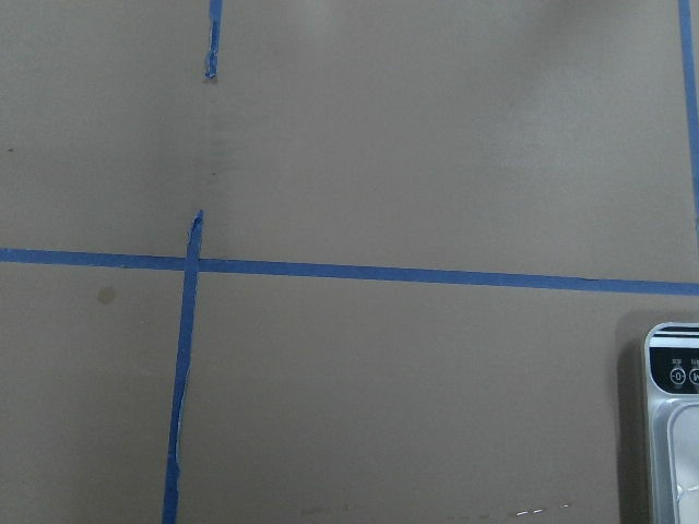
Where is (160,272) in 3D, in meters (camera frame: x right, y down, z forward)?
(-0.141, 0.005, 0.378)

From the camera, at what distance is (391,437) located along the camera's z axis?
37.0 centimetres

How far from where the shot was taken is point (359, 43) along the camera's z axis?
41.4 cm

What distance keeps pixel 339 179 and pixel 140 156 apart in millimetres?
153

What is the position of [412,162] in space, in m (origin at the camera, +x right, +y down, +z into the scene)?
(0.049, -0.081, 0.402)

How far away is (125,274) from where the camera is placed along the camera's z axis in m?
0.376

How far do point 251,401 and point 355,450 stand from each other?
0.272 ft

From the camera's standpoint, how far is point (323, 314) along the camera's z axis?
0.380 meters

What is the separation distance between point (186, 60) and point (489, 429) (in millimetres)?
368

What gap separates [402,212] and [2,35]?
13.57 inches

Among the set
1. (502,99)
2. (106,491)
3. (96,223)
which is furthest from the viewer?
(502,99)

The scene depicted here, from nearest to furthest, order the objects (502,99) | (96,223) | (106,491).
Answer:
(106,491) → (96,223) → (502,99)

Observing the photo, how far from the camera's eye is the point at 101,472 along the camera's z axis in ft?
1.163

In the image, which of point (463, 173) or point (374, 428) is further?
point (463, 173)

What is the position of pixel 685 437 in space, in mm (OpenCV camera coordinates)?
(230, 118, 347)

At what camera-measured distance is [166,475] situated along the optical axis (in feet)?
1.170

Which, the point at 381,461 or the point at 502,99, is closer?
the point at 381,461

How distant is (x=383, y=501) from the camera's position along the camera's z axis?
36.2 centimetres

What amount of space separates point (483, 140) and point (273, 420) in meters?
0.271

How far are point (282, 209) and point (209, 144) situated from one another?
7.6 centimetres

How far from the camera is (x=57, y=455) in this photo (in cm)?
35.4

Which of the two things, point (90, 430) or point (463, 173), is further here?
point (463, 173)

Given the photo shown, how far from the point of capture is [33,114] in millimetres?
390
